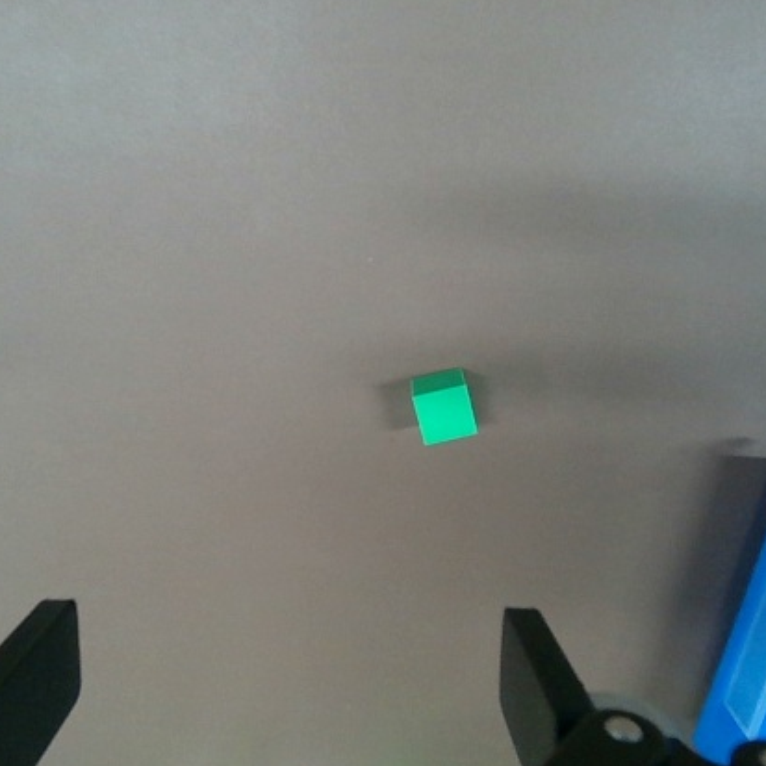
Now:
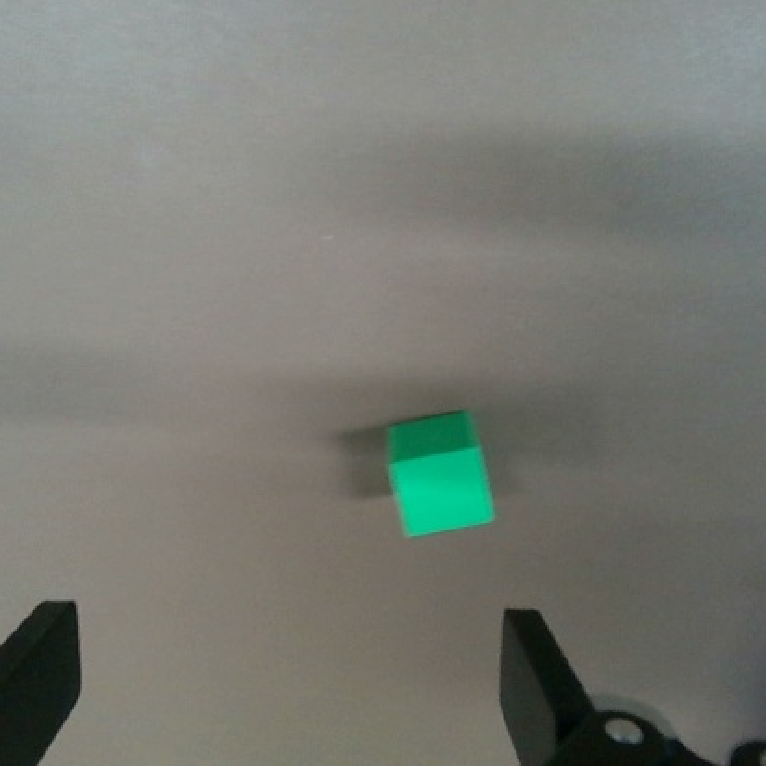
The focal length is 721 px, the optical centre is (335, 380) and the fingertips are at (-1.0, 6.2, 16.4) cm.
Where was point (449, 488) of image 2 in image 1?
[448, 412]
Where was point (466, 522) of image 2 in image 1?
[457, 435]
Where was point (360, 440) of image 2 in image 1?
[391, 388]
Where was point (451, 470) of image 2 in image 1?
[451, 400]
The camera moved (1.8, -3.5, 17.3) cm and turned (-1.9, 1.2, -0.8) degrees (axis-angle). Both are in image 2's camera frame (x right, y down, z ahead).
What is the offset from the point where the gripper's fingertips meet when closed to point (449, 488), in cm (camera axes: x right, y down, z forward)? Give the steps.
Same point in image 1: (448, 412)
Lens distortion: small
Corrected for the turn = (448, 412) rotated by (1.9, -1.2, 0.8) degrees = (432, 389)
Shift in y = 389 - 488 = -99 px
Pixels from centre = 389 - 380 = 9 px
Depth = (focal length · move down - pixels from centre · move ahead) / shift = (721 · (-3.5) - 9 · 17.3) / (-99) = (-2523.5 - 155.7) / (-99) = -2679.2 / (-99) = 27.1 cm
Right of the camera = (x - centre x) · depth / focal length = (449 - 335) · 27.1 / 721 = 4.3 cm
Down from the camera = (y - centre y) · depth / focal length = (488 - 380) · 27.1 / 721 = 4.1 cm
From the fingertips = (right, down, depth) - fingertips = (4.3, 4.1, 27.1) - (-1.0, 6.2, 16.4) = (5.3, -2.1, 10.7) cm
Would closing now pinch that exact spot? no
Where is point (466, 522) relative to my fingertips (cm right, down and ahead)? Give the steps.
Same point in image 1: (457, 435)
Lens distortion: small
Corrected for the turn = (457, 435) rotated by (1.9, -1.2, 0.8) degrees = (441, 412)
Shift in y = 412 - 522 = -110 px
Pixels from centre = 412 - 380 = 32 px
Depth = (focal length · move down - pixels from centre · move ahead) / shift = (721 · (-3.5) - 32 · 17.3) / (-110) = (-2523.5 - 553.6) / (-110) = -3077.1 / (-110) = 28.0 cm
Right of the camera = (x - centre x) · depth / focal length = (466 - 335) · 28.0 / 721 = 5.1 cm
Down from the camera = (y - centre y) · depth / focal length = (522 - 380) · 28.0 / 721 = 5.5 cm
From the fingertips = (right, down, depth) - fingertips = (5.1, 5.5, 28.0) - (-1.0, 6.2, 16.4) = (6.1, -0.7, 11.6) cm
Would closing now pinch that exact spot? no
